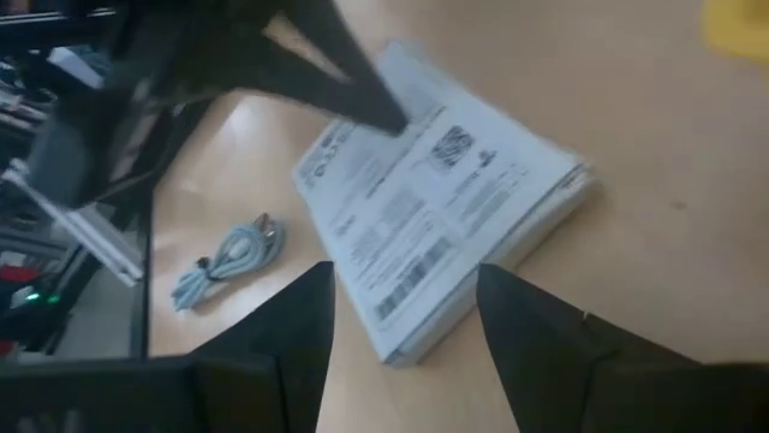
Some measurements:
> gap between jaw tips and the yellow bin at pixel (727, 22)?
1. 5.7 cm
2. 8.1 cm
2. 8.1 cm
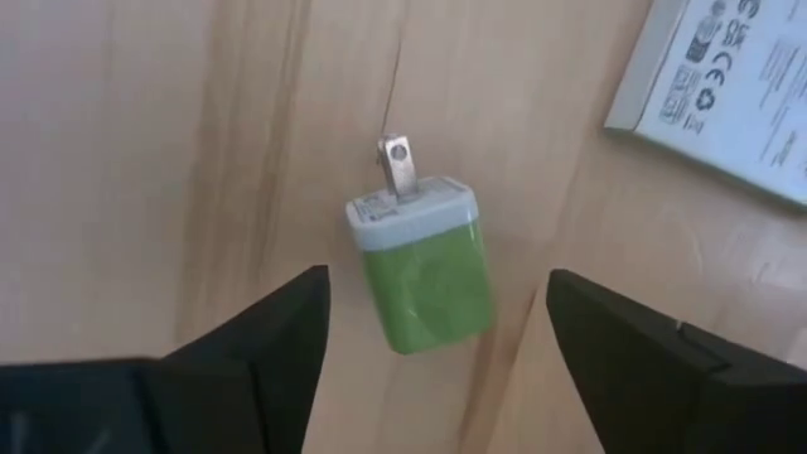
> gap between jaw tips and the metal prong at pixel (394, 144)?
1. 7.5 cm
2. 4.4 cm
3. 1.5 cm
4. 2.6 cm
2. 4.4 cm
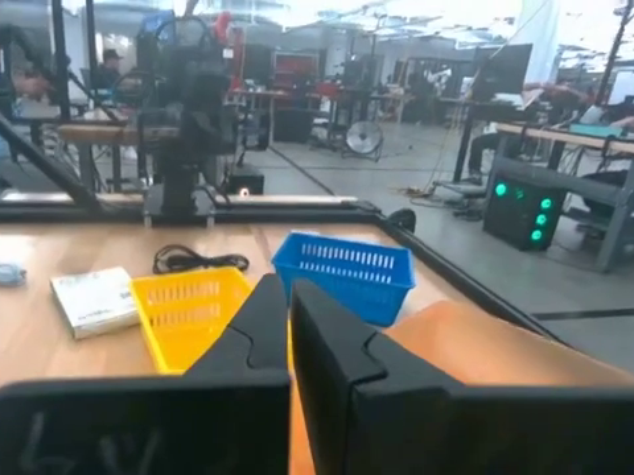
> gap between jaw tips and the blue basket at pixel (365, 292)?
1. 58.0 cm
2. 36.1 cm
2. 36.1 cm
